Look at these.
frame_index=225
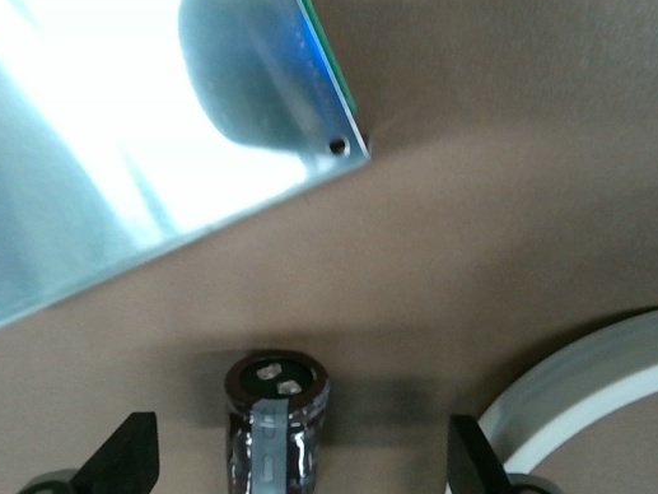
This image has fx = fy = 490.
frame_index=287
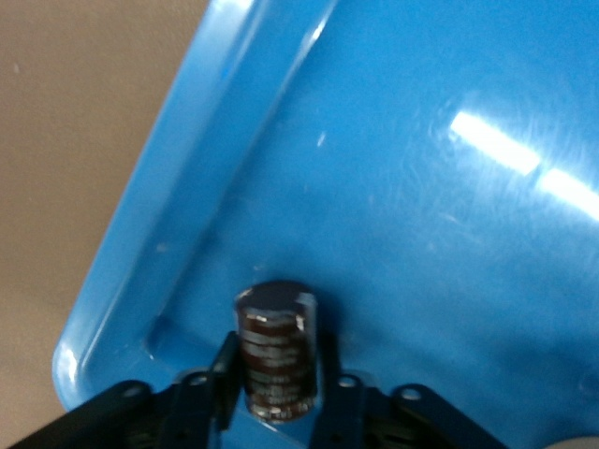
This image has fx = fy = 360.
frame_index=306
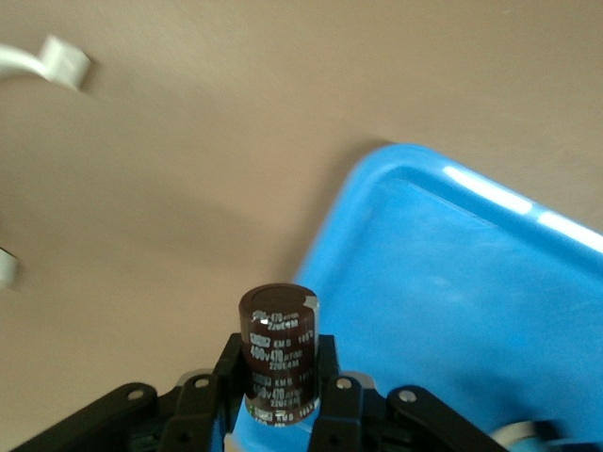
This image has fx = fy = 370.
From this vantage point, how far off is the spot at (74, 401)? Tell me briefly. Close to 322mm.
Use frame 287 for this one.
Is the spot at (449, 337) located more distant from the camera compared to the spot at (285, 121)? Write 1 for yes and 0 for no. 1
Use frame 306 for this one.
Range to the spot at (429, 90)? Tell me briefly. Approximately 243mm.
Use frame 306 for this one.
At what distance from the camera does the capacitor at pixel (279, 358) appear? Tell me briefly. About 127mm from the camera.
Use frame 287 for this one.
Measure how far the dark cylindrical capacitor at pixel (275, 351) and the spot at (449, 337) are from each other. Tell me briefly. About 73mm, straight-line.
